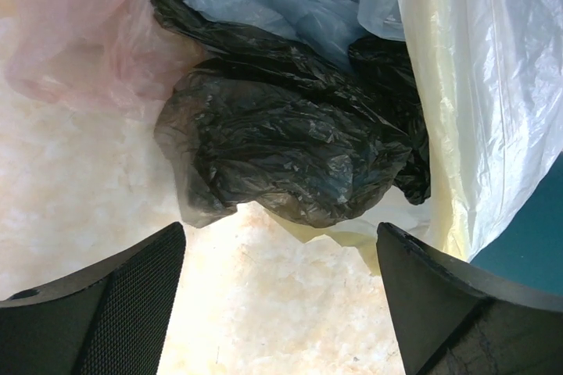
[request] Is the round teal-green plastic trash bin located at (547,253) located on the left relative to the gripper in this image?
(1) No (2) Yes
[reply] 1
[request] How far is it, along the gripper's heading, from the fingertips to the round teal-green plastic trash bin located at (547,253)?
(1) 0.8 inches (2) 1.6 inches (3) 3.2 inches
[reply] 3
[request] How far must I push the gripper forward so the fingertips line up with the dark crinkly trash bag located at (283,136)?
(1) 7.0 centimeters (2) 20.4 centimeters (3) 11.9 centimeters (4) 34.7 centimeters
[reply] 1
